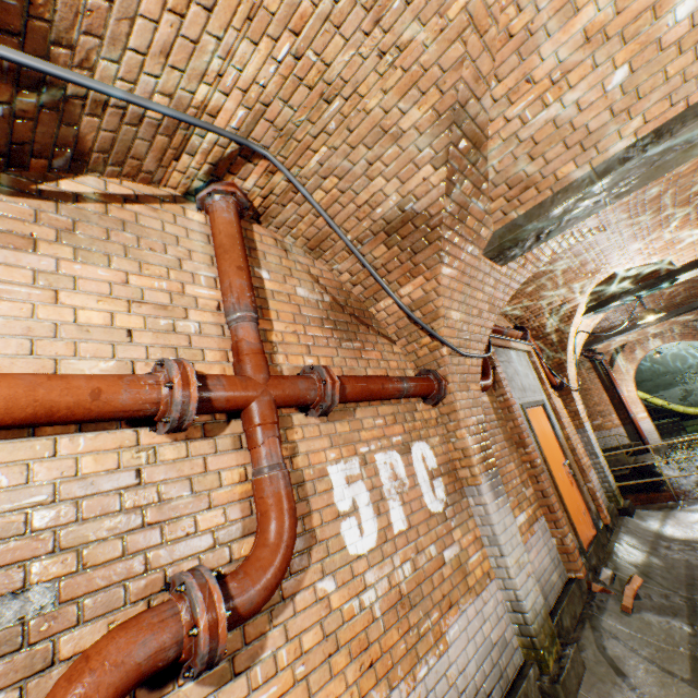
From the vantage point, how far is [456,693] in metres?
2.44

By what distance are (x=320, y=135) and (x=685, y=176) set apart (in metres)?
4.35

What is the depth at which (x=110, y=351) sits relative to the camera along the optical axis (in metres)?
1.78

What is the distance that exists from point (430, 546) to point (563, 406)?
6204 millimetres

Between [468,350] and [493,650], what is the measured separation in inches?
105

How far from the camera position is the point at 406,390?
3211mm

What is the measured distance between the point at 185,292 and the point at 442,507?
278 centimetres

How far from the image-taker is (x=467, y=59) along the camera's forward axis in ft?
6.79

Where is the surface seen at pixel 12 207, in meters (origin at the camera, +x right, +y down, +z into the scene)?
(-1.67, -0.70, 1.73)

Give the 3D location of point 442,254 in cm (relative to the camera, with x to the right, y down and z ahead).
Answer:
(83, -84, 309)

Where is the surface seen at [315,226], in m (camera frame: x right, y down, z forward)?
(-0.29, -1.07, 3.04)

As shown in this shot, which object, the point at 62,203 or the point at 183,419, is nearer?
the point at 183,419

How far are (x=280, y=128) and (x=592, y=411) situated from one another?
17.4 meters

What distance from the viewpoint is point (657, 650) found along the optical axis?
3.49 meters

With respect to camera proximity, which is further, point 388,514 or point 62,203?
point 388,514

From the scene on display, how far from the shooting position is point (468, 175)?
276 cm

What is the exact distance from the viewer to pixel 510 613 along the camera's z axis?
3205 millimetres

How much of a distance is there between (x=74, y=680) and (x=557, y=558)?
5044mm

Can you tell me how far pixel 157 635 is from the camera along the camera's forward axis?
1.32 m

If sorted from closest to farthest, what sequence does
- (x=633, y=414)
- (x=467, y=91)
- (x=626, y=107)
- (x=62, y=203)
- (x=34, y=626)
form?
(x=34, y=626) < (x=62, y=203) < (x=467, y=91) < (x=626, y=107) < (x=633, y=414)

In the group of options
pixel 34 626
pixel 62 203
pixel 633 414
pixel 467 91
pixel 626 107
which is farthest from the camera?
pixel 633 414

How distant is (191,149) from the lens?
222cm

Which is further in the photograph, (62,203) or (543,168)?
(543,168)
